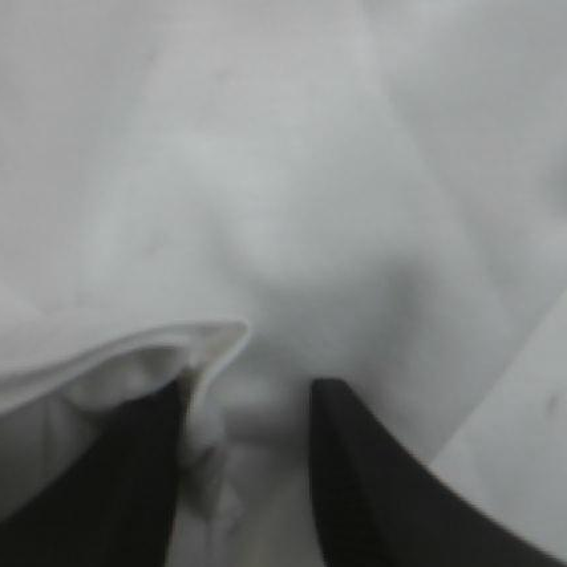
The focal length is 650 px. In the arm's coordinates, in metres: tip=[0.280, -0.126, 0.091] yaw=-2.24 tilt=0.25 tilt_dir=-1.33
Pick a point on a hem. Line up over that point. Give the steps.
Hem: pixel (210, 333)
Where the gripper would land: (241, 401)
Error right in the picture ≈ -0.006 m
Error up in the picture ≈ 0.014 m
Picture right, in the arm's axes = (cos(yaw), sin(yaw)) = (cos(-2.24), sin(-2.24)) = (-0.620, -0.784)
Picture up, in the arm's axes = (-sin(yaw), cos(yaw)) = (0.784, -0.620)
Move = error right × picture right + error up × picture up = -0.006 × (-0.620, -0.784) + 0.014 × (0.784, -0.620) = (0.015, -0.004) m
Goal = tip + move = (0.280, -0.126) + (0.015, -0.004) = (0.295, -0.130) m
Distance to move = √(0.015² + (-0.004)²) = 0.016 m
Lined up to begin with (within 0.02 m)? 0.016 < 0.02, so yes
